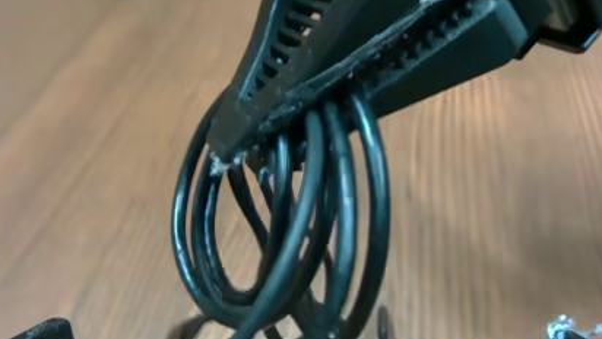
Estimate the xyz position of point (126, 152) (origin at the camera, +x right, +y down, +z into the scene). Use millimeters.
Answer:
(-202, -19, 558)

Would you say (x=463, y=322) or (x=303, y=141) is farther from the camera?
(x=463, y=322)

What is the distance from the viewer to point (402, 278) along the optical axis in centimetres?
37.7

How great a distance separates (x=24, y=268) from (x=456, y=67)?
0.489 metres

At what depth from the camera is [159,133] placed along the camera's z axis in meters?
0.568

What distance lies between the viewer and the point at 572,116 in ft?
1.477

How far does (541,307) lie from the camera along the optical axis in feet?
1.107

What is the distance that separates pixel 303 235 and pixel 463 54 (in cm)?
5.8

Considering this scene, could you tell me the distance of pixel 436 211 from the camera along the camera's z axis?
41.3cm

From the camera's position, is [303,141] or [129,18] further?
[129,18]

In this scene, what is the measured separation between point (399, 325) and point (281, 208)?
26.8 cm

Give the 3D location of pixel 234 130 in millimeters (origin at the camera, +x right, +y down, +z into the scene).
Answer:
(-17, -10, 126)

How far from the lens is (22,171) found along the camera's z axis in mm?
578

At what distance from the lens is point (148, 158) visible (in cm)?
54.4

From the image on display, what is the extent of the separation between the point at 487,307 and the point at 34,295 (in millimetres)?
402

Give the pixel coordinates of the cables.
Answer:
(288, 211)

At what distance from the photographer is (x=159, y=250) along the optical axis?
1.478ft

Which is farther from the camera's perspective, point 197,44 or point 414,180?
point 197,44
